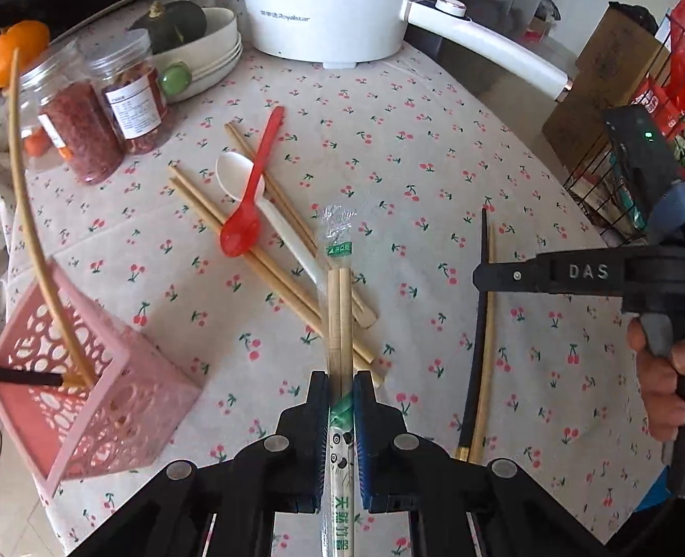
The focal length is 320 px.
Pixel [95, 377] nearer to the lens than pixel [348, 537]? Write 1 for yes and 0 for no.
0
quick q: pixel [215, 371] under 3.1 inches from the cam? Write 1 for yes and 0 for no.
0
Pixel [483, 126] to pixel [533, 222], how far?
approximately 5.6 inches
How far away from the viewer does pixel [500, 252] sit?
approximately 9.7 inches
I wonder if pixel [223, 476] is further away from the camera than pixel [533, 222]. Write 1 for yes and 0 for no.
0
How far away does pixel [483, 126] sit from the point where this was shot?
approximately 12.7 inches
